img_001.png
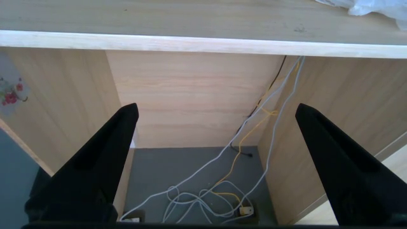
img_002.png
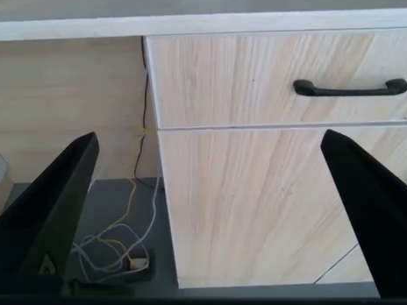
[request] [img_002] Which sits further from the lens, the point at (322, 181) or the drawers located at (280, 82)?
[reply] the point at (322, 181)
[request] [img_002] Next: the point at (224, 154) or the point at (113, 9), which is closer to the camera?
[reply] the point at (113, 9)
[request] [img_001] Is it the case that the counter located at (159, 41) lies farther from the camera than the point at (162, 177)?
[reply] no
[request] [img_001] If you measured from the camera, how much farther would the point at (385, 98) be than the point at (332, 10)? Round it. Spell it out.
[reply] eighteen centimetres
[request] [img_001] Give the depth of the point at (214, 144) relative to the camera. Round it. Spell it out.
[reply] one hundred twenty-two centimetres
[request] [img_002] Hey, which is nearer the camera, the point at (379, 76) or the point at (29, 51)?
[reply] the point at (379, 76)
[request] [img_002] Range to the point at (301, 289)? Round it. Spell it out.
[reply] one hundred two centimetres
